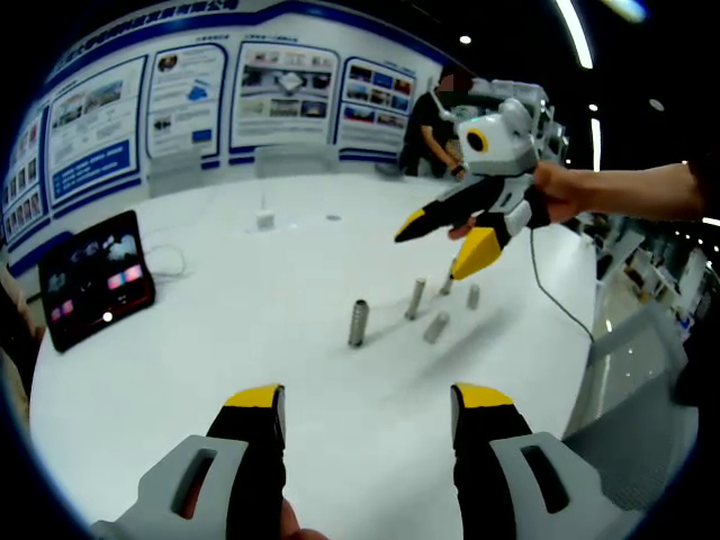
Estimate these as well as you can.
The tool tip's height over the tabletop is 87 mm.
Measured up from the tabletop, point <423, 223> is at 115 mm.
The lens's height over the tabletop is 198 mm.
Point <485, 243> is 145 mm above the tabletop.
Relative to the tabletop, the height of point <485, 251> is 140 mm.
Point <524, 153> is 224 mm above the tabletop.
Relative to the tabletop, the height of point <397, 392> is 0 mm.
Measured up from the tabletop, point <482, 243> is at 145 mm.
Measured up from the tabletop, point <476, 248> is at 141 mm.
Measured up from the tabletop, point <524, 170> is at 207 mm.
